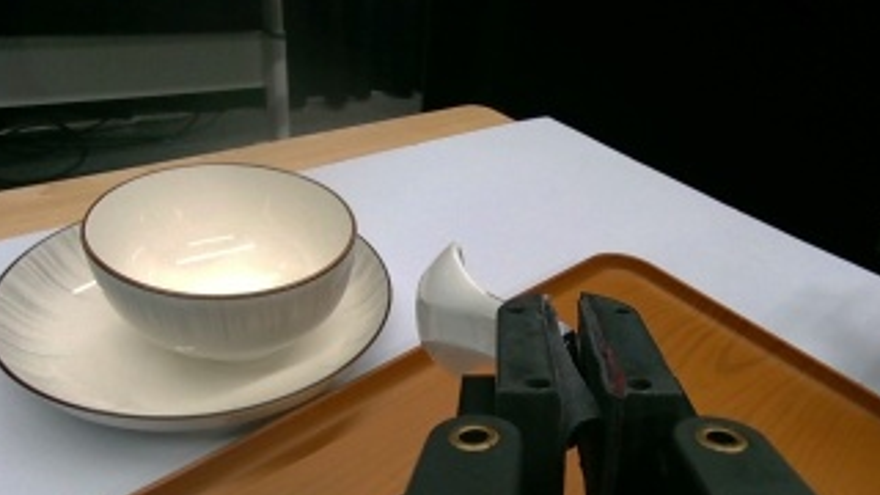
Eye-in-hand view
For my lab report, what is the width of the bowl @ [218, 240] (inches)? approximately 4.3 in
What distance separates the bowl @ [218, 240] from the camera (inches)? approximately 12.1 in
